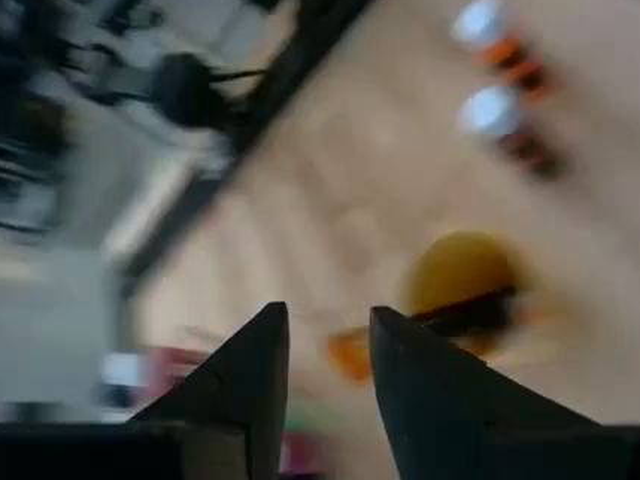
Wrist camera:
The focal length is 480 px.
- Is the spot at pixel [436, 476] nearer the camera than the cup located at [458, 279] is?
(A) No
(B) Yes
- B
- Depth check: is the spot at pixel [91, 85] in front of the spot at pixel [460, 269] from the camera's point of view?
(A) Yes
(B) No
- B
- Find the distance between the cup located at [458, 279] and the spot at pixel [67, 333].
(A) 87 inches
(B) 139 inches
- B
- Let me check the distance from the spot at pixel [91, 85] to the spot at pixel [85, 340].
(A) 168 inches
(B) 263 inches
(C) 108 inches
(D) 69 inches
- C
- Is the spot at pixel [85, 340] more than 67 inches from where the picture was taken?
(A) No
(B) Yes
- B
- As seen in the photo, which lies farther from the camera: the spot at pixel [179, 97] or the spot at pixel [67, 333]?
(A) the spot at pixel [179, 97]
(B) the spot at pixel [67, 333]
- B
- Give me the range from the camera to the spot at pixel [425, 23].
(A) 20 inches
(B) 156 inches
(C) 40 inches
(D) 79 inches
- A
